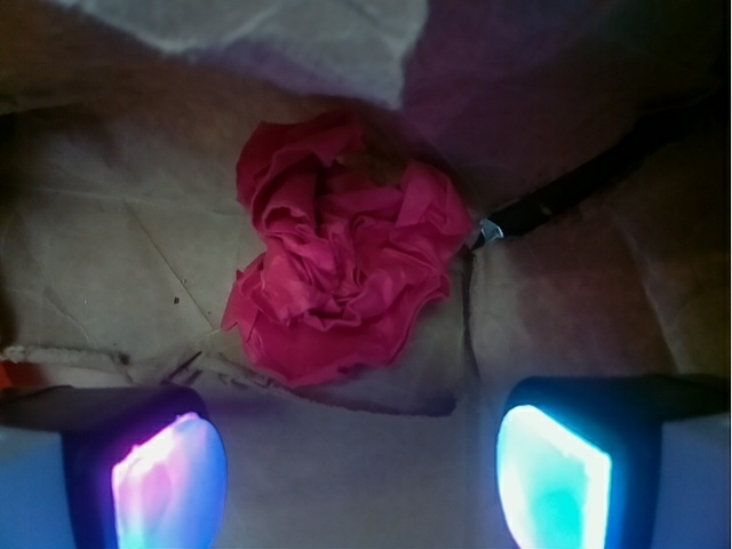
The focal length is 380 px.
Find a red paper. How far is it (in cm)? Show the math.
Location: (359, 252)
Endpoints: (254, 364), (372, 180)
Span in the image = sqrt((372 - 254)^2 + (364 - 180)^2) = 219 px
Real span: about 5.0 cm
Depth = focal length * real span / span in the image = 380 * 5.0 / 219 = 8.7 cm
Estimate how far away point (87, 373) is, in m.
0.093
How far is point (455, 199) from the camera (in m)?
0.086
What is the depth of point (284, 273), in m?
0.076
